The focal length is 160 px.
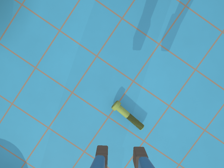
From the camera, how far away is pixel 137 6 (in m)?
0.188

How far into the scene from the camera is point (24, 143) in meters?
0.197

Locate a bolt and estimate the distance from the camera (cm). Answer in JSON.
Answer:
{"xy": [127, 115], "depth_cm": 18.5}

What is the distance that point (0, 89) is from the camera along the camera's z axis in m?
0.193

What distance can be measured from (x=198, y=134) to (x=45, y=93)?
19.7 cm

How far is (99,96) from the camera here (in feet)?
0.636

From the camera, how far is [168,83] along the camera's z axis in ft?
0.634

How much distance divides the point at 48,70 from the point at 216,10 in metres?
0.214

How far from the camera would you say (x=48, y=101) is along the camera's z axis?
0.637ft

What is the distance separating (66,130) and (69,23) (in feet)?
0.431

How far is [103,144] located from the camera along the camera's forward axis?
0.197m

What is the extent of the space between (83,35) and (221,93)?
18.2 centimetres

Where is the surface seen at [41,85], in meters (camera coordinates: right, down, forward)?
(-0.088, 0.002, 0.193)

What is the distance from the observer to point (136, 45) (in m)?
0.191

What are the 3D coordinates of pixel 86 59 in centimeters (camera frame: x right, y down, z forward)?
(-3.2, -3.1, 19.1)
